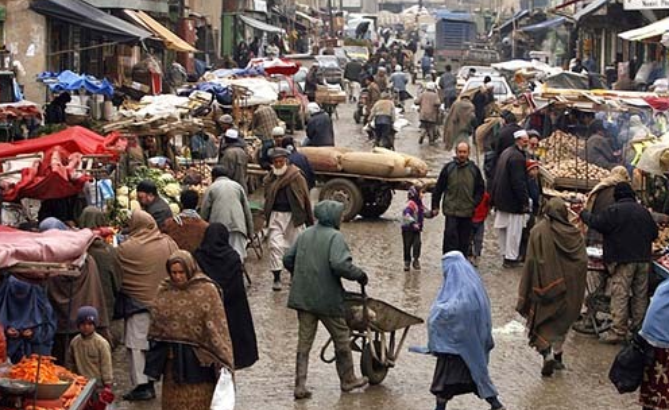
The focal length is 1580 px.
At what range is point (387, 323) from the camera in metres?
12.7

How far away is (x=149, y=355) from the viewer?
10.3 metres

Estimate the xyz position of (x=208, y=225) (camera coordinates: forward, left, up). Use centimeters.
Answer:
(1242, 99, -16)

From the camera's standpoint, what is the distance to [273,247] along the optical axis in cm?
1721

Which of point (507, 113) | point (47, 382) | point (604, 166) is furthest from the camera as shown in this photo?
point (507, 113)

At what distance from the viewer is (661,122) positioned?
71.5 feet

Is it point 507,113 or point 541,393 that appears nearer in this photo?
point 541,393

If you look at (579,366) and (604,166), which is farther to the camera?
(604,166)

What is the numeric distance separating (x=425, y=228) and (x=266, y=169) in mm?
2467

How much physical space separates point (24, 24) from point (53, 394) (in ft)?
67.5

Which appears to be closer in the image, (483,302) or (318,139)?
(483,302)

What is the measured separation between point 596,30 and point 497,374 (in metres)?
33.0

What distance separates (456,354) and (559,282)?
1985mm

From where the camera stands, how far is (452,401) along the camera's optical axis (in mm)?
12368

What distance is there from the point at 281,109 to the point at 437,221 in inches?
478

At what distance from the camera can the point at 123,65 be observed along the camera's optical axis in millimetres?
35453

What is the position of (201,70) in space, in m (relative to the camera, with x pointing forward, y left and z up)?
(43.59, 3.67, 3.71)

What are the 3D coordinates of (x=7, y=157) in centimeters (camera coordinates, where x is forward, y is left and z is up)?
(1538, 319, 47)

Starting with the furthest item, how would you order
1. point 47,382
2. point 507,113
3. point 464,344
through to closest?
point 507,113 → point 464,344 → point 47,382

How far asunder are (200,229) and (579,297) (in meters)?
3.28

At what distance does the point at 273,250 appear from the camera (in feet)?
56.5

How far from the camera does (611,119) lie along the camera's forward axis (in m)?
23.8

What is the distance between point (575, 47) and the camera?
5083 cm
